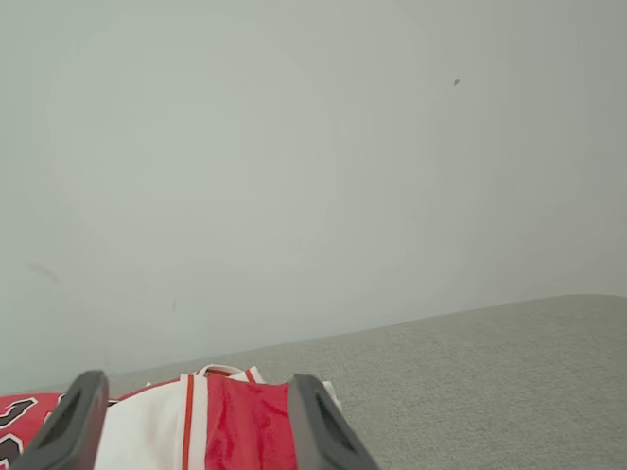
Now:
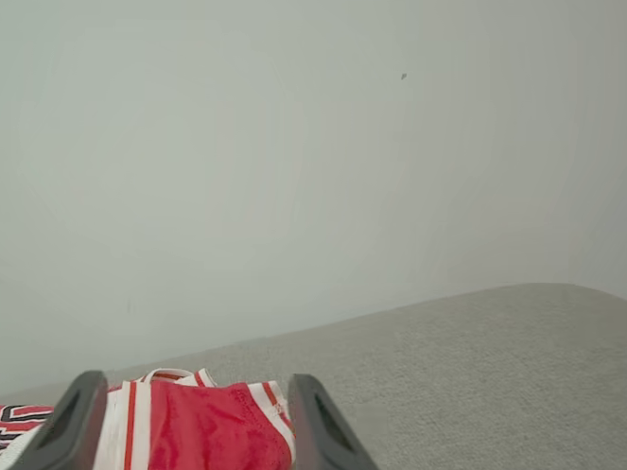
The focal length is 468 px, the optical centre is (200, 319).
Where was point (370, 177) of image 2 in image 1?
[418, 182]
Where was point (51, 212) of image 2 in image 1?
[101, 209]
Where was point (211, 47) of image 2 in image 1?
[264, 51]
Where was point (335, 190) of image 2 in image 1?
[382, 195]
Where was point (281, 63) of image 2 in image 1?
[333, 68]
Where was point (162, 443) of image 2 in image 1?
[218, 435]
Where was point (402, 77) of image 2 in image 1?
[455, 82]
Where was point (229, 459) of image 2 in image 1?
[282, 454]
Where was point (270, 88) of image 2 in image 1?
[321, 92]
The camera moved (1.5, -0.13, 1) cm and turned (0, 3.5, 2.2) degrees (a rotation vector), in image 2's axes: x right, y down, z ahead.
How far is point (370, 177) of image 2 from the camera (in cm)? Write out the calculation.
Match in image 1: (418, 182)
Lens distortion: small
Corrected for the turn = (418, 182) rotated by (0, -3.5, -2.2) degrees = (379, 178)
Disparity in x = 379 − 370 = 9 px, too small to triangulate
Depth ≈ 53.7 cm
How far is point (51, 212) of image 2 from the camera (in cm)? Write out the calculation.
Match in image 1: (101, 209)
Lens distortion: small
Corrected for the turn = (101, 209) rotated by (0, -3.5, -2.2) degrees = (66, 212)
Disparity in x = 66 − 51 = 15 px
Pixels from centre = 66 − 200 = -134 px
Depth = (focal length × move right − pixels from centre × move ahead) ÷ disparity = (468 × 1.5 − (-134) × 1) ÷ 15 = (702 − (-134)) ÷ 15 = 836 ÷ 15 = 55.7 cm
